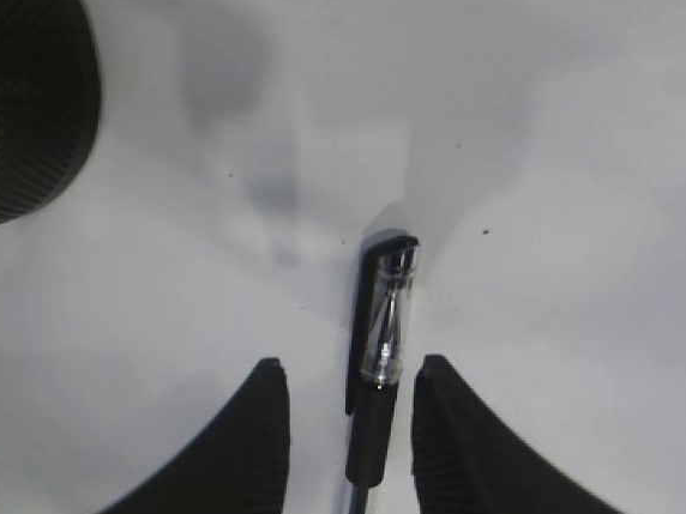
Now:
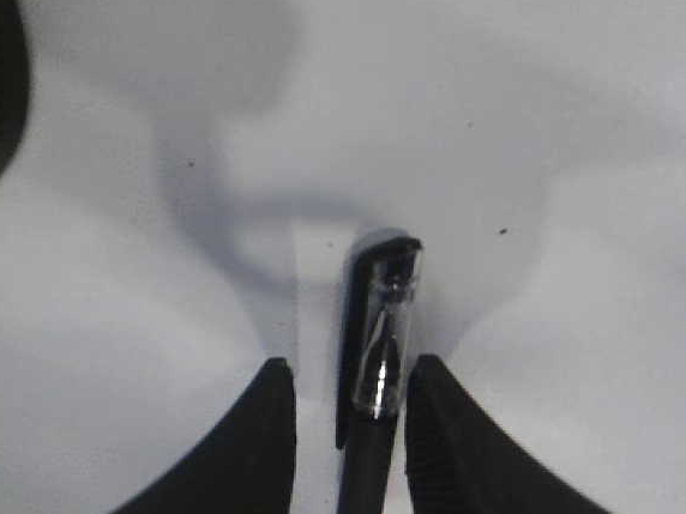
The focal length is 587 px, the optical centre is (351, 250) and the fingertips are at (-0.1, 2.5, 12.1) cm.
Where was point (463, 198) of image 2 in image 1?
[452, 203]
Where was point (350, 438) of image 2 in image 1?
[358, 404]
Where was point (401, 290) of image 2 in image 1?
[401, 278]
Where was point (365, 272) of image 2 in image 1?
[372, 264]
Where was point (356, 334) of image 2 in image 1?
[364, 316]
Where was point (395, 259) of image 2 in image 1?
[397, 253]
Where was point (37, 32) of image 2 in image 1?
[106, 60]
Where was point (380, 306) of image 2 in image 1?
[384, 292]
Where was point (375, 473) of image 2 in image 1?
[379, 436]
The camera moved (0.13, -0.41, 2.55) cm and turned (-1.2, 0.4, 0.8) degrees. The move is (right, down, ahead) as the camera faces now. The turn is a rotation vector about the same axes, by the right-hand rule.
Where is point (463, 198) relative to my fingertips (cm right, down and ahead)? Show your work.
In image 1: (452, 203)
Lens distortion: small
Corrected for the turn = (452, 203) rotated by (1.2, -0.4, -0.8) degrees = (447, 189)
Shift in x = 447 − 463 = -16 px
Pixels from centre = 447 − 351 = 96 px
Depth = (focal length × move right − pixels from centre × move ahead) ÷ shift = (587 × 0.13 − 96 × 2.55) ÷ (-16) = (76.31 − 244.8) ÷ (-16) = -168.49 ÷ (-16) = 10.5 cm
Right of the camera = (x − centre x) × depth ÷ focal length = (463 − 351) × 10.5 ÷ 587 = 2.0 cm
Down from the camera = (y − centre y) × depth ÷ focal length = (198 − 250) × 10.5 ÷ 587 = -0.9 cm
From the fingertips = (right, down, depth) − fingertips = (2.0, -0.9, 10.5) − (-0.1, 2.5, 12.1) = (2.1, -3.4, -1.6) cm
Between the fingers? no
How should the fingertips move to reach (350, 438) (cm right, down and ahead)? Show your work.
In image 1: (358, 404)
Lens distortion: small
Corrected for the turn = (358, 404) rotated by (1.2, -0.4, -0.8) degrees = (356, 391)
Shift in y = 391 − 438 = -47 px
Pixels from centre = 391 − 250 = 141 px
Depth = (focal length × move down − pixels from centre × move ahead) ÷ shift = (587 × (-0.41) − 141 × 2.55) ÷ (-47) = (-240.67 − 359.55) ÷ (-47) = -600.22 ÷ (-47) = 12.8 cm
Right of the camera = (x − centre x) × depth ÷ focal length = (350 − 351) × 12.8 ÷ 587 = 0.0 cm
Down from the camera = (y − centre y) × depth ÷ focal length = (438 − 250) × 12.8 ÷ 587 = 4.1 cm
From the fingertips = (right, down, depth) − fingertips = (0.0, 4.1, 12.8) − (-0.1, 2.5, 12.1) = (0.1, 1.6, 0.7) cm
Between the fingers? maybe
